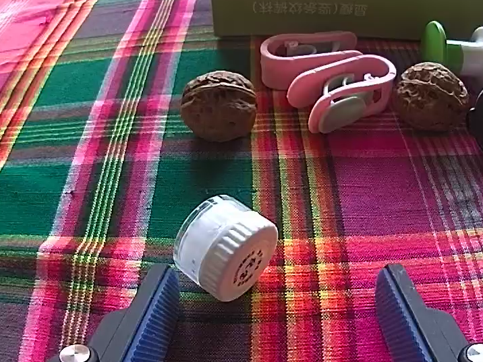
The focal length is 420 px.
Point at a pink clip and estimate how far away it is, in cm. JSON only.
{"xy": [285, 54], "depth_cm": 19.1}
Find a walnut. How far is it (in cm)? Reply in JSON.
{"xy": [218, 106], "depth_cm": 15.4}
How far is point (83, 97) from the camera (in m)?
0.188
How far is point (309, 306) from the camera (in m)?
0.121
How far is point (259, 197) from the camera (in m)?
0.149
